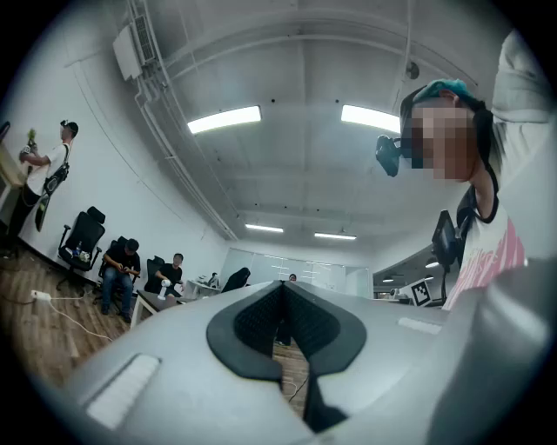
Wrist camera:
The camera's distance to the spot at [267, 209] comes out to 454 cm.
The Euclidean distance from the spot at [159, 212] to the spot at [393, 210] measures 615 cm.
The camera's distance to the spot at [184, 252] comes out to 307 cm.
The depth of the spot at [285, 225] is 503 cm.
